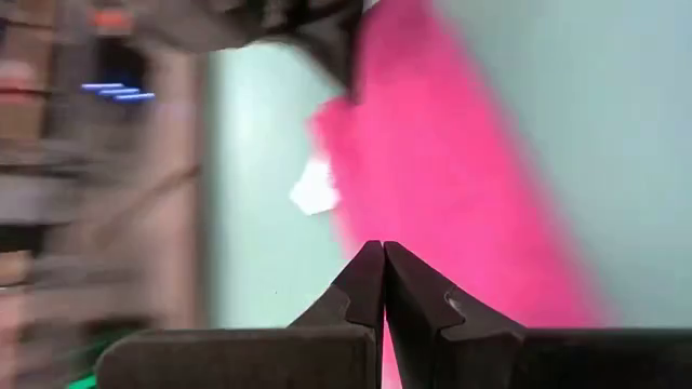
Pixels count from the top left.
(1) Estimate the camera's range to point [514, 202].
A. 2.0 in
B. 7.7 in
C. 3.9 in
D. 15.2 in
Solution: B
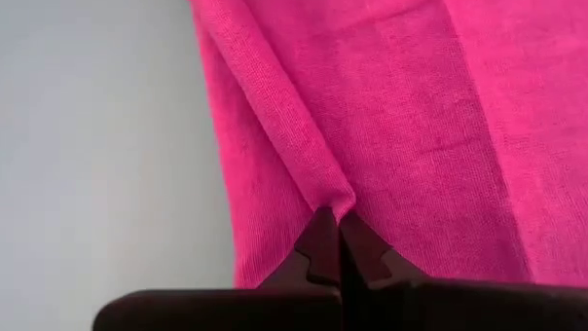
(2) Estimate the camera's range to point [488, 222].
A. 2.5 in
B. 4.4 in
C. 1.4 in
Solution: B
